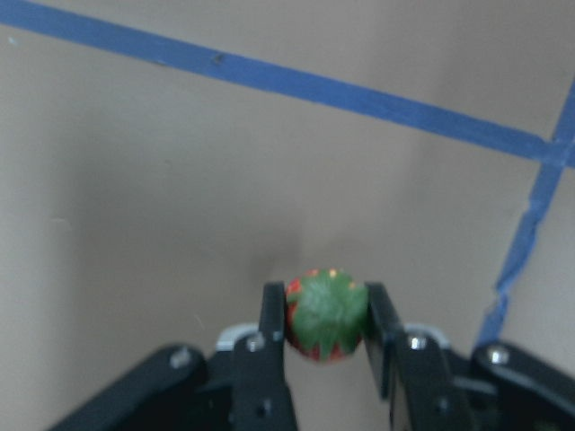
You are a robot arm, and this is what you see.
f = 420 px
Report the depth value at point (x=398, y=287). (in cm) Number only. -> 18.0
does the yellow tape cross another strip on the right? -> It crosses one, but the tape is blue
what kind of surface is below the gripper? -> flat, plain greyish-beige surface
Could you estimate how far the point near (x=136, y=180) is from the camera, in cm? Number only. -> 16.6
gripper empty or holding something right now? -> It's holding a small red and green object between its fingers.
